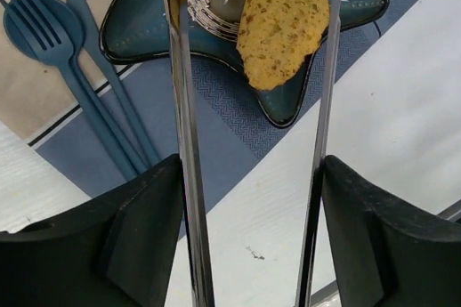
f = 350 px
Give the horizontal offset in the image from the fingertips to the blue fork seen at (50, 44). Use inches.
Probably 5.2 in left.
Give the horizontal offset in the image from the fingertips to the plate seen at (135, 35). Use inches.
Probably 3.0 in left.
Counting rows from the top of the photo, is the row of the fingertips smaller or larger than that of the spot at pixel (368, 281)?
The row number is smaller for the fingertips.
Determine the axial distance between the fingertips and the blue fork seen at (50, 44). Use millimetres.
I'd say 94 mm.
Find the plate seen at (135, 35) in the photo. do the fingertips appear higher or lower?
In the photo, the fingertips appear lower than the plate seen at (135, 35).
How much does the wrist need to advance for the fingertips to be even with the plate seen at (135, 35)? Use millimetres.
Roughly 96 mm.
